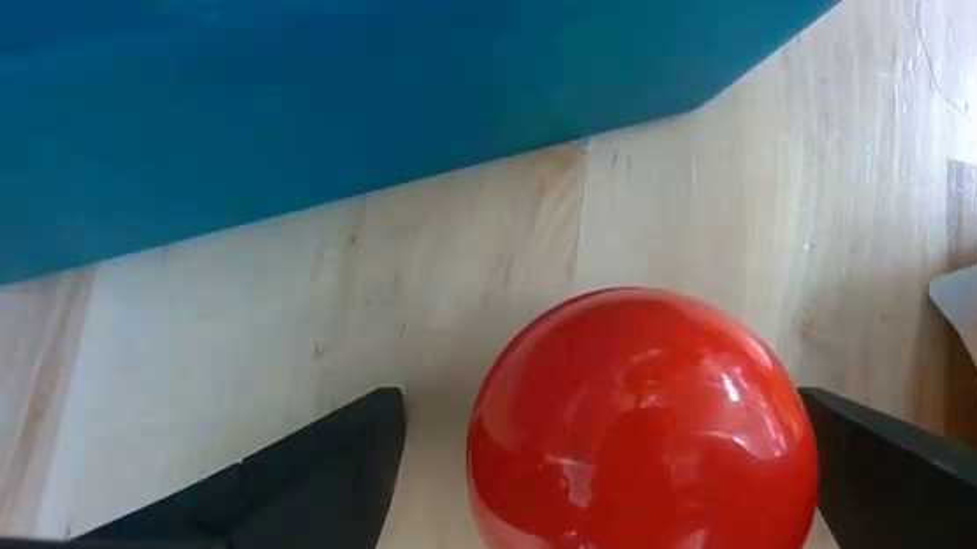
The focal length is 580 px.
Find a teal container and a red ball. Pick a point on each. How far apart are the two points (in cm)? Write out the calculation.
Teal container: pixel (205, 115), depth: about 6.5 cm
Red ball: pixel (643, 454), depth: about 7.6 cm
Offset across the image: about 6.6 cm
Depth offset = 7.6 - 6.5 = 1.1 cm
Straight-line distance = sqrt(offset across the image^2 + depth offset^2) = sqrt(6.6^2 + 1.1^2) = 6.7 cm
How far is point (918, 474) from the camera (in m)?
0.077
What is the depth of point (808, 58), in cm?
13.4
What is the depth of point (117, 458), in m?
0.103
